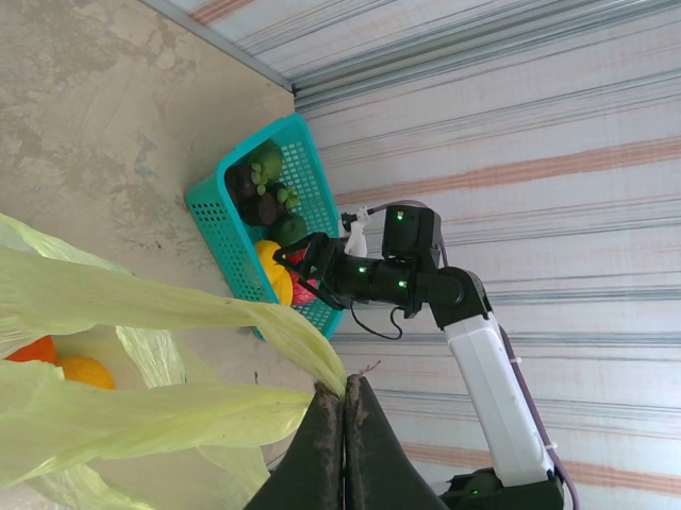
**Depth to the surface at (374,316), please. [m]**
roughly 0.864 m

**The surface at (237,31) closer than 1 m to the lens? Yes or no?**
yes

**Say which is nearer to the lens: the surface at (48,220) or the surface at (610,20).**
the surface at (48,220)

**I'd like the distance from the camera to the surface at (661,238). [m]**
roughly 0.648 m

